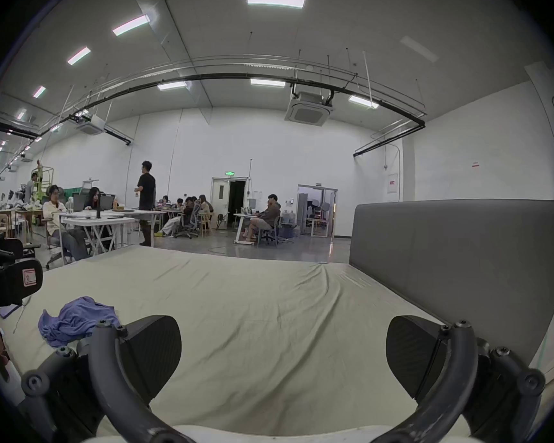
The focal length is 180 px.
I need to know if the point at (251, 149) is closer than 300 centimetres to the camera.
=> nope
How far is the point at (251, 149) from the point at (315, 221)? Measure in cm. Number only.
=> 399.7
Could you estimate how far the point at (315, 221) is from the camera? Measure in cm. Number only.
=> 755.1
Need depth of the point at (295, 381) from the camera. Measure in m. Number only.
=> 0.312
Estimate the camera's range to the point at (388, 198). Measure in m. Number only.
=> 7.237
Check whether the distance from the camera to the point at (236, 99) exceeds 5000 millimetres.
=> yep
